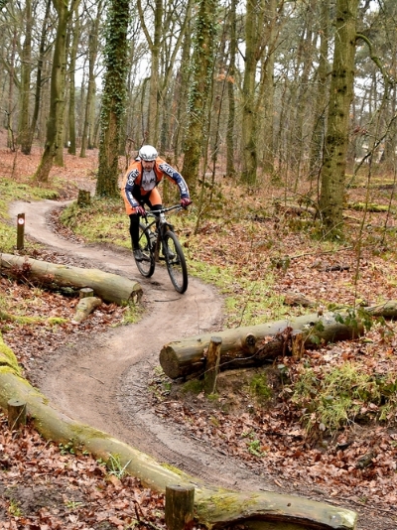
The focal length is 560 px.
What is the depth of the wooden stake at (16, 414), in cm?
543.0
